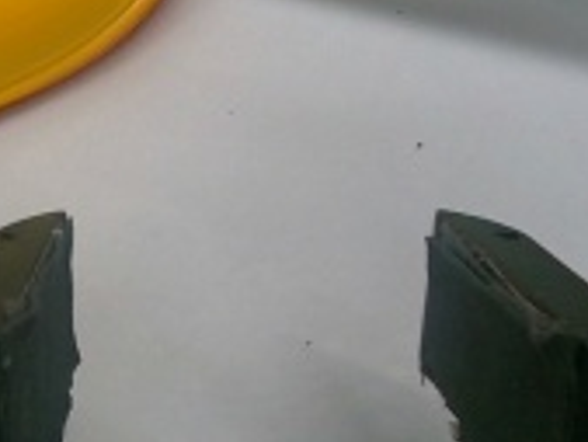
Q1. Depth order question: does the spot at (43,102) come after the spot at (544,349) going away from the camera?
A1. Yes

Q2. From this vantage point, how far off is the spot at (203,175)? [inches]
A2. 6.3

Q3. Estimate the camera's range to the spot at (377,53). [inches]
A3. 7.0

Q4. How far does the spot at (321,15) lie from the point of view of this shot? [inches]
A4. 7.3

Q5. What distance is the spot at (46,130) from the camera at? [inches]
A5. 6.7

